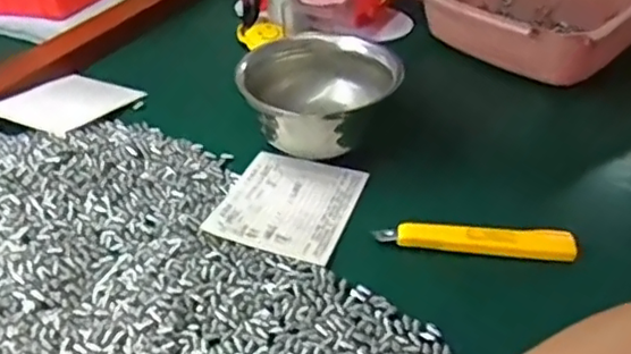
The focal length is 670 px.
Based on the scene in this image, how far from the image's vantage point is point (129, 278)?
0.428 meters

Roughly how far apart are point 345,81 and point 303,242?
0.161m

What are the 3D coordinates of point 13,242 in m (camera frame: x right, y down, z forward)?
(-0.203, 0.044, 0.452)

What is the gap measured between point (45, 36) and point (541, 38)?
48.6 cm

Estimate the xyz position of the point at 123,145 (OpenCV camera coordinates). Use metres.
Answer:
(-0.151, -0.025, 0.531)

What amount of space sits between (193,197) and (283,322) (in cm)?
13.6

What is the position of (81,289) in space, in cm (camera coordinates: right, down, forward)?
(-14.7, 7.1, 42.4)

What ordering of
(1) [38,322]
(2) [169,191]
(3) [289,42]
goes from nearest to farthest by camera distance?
(1) [38,322] → (2) [169,191] → (3) [289,42]

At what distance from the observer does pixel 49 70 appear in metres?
0.781

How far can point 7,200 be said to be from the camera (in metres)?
0.477

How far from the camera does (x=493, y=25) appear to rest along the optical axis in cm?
58.0

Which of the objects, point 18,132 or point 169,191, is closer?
point 169,191

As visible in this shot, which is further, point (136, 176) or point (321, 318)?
point (136, 176)

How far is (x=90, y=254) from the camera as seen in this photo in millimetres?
450

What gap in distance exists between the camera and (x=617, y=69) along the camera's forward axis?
2.122ft

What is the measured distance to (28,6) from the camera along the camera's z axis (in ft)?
2.333

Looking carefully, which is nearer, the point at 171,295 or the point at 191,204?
the point at 171,295

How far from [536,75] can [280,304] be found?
1.144 ft

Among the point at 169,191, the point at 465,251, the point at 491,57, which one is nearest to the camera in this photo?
the point at 465,251

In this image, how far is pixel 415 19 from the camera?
0.722 m

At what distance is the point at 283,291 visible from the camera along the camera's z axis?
16.52 inches

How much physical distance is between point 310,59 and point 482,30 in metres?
0.159

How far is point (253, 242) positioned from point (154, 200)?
0.089 metres
